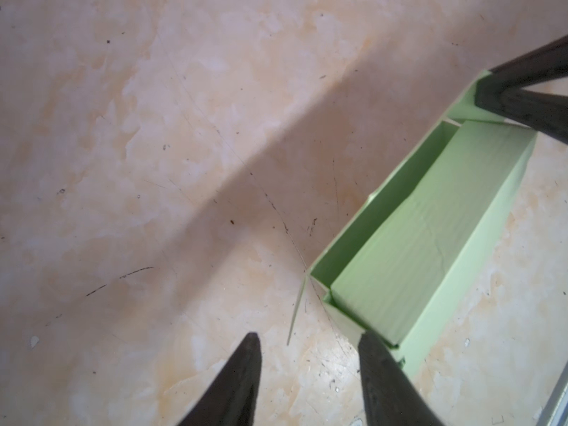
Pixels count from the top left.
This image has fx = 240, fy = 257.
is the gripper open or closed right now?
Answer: The gripper at the bottom edge is open, with a gap between its two fingers.
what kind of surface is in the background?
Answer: It's a pale, pinkish-beige surface with dark scratches and specks.
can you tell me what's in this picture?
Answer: A pale green open box is tilted over a scuffed surface, with a dark gripper-like tool holding it at the upper right and two dark gripper fingers at the bottom edge.
Pick the nearer of the box @ (x=425, y=236) and point (x=91, y=263). Answer in JSON.
Answer: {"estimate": "box @ (x=425, y=236)"}
